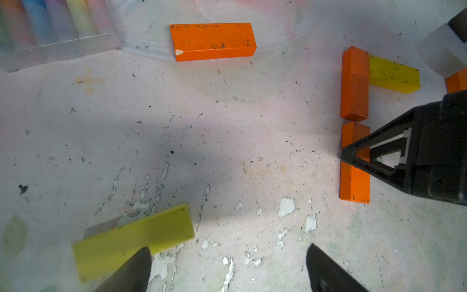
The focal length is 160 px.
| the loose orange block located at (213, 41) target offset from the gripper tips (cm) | 1.5 to the left; 11.0 up; 13.9 forward |
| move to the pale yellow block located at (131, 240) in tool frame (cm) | 7.8 to the left; 2.8 down; 2.7 forward |
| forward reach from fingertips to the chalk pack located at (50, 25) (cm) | 10.9 |
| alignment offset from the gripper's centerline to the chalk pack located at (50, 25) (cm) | 15.0 to the left; 11.8 up |
